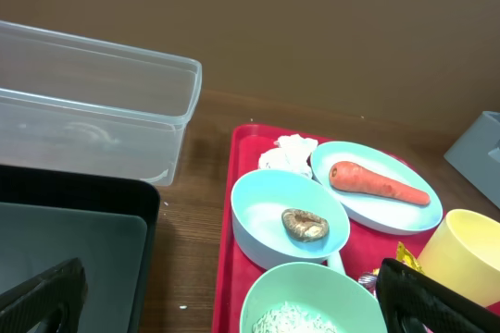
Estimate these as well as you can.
The sideways direction that takes the gripper away from the orange carrot at pixel (351, 177) is left.
Toward the red serving tray at pixel (369, 246), the orange carrot at pixel (351, 177) needs a camera-frame move of 0.5 cm right, 7.8 cm down and 4.2 cm back.
